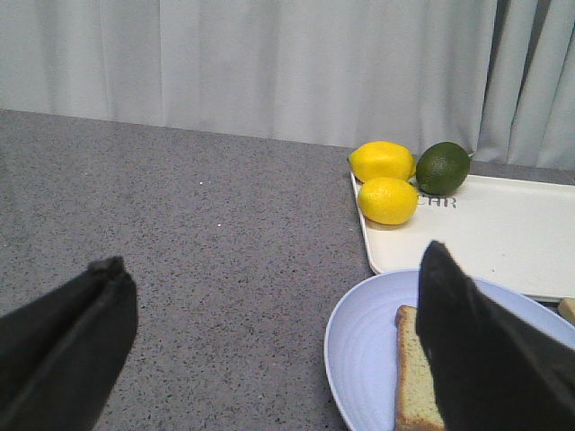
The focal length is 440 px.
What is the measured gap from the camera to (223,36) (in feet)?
2.19

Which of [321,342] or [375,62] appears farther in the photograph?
[375,62]

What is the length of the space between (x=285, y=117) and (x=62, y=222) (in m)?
0.39

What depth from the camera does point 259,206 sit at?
0.55m

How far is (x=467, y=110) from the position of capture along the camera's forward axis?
0.71 m

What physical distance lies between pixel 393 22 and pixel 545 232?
356mm

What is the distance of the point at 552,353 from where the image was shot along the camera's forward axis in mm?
70

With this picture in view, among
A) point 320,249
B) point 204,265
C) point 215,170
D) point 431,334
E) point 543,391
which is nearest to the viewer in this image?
point 543,391

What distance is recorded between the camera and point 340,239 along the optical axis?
1.650ft

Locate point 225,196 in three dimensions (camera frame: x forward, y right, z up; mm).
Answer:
(565, -80, -1)

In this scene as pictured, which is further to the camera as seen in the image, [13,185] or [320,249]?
[13,185]

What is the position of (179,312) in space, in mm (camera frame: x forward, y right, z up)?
(383, -95, -101)

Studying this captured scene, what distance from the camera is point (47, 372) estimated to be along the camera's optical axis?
6.8 cm

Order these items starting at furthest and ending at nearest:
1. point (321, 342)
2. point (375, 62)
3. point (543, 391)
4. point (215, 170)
point (375, 62) → point (215, 170) → point (321, 342) → point (543, 391)

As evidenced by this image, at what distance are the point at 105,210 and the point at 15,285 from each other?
0.449ft

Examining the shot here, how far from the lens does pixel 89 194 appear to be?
0.54 m

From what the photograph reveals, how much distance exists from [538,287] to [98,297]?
47.6 centimetres

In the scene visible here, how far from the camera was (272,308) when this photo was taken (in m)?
0.40

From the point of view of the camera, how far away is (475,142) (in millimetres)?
734

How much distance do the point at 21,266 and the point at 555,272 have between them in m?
0.54

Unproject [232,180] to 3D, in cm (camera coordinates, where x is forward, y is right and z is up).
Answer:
(60.3, -7.7, 2.0)

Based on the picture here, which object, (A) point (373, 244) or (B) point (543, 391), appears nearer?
(B) point (543, 391)

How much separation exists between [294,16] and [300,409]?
55.4 cm
